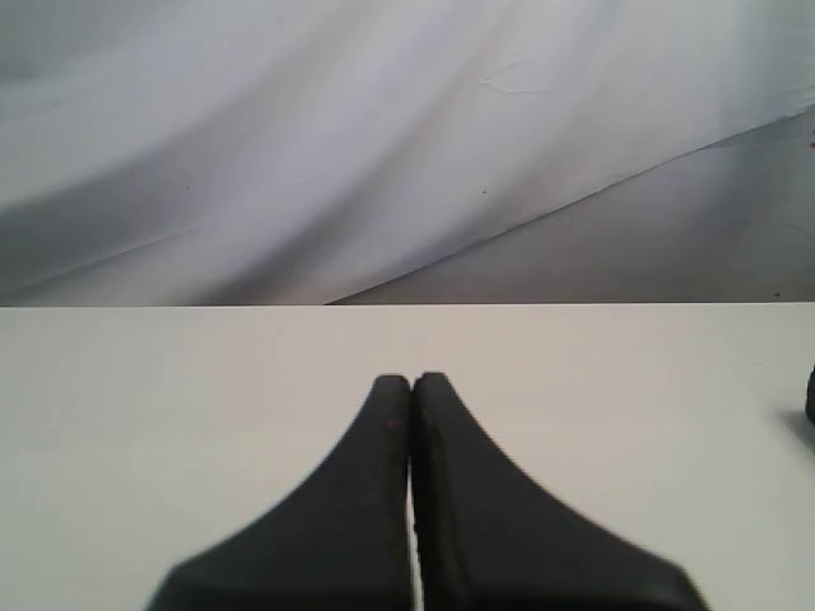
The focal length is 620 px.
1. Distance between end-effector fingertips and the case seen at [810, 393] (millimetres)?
435
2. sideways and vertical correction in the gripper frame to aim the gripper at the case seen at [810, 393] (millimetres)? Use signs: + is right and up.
283, -161
